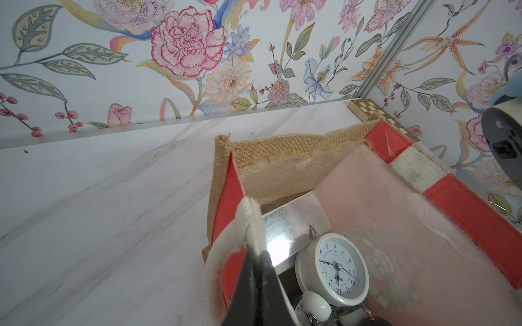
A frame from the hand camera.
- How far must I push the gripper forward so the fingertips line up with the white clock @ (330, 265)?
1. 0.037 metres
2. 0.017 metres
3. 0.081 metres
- 3
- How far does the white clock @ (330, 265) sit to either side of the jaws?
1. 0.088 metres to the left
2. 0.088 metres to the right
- 2
